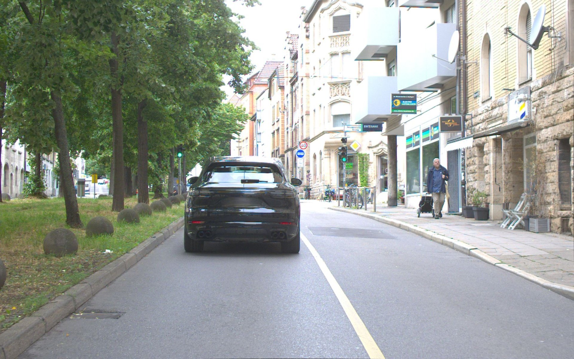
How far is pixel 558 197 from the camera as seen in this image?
74.0ft

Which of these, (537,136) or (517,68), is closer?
(537,136)

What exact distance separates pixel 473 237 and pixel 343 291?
9.83 meters

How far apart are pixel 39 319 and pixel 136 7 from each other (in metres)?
8.28

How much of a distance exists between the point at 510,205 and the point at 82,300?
19.3 metres

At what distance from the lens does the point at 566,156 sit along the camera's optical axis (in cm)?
2203

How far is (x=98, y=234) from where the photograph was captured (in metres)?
17.7

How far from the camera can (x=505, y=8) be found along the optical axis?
2767 centimetres

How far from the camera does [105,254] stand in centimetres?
1548

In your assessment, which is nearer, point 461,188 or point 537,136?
point 537,136

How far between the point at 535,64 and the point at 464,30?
20.4 ft

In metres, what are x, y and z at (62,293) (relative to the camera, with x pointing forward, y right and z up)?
(10.67, -2.32, -1.22)

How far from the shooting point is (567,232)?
21829mm

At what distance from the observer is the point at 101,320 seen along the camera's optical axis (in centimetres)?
1003

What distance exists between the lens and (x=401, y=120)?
45563 mm

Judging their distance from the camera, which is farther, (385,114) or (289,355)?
(385,114)

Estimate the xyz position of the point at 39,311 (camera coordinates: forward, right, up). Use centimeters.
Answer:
(929, -223, -122)

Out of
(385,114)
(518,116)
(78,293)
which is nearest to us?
(78,293)

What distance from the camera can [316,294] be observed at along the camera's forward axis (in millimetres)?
12173

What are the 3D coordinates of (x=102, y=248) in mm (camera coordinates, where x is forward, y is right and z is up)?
(15974, -2846, -1119)

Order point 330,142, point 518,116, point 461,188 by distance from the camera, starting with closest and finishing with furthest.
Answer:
point 518,116, point 461,188, point 330,142

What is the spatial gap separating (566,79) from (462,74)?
9.42 meters

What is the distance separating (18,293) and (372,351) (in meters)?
3.96
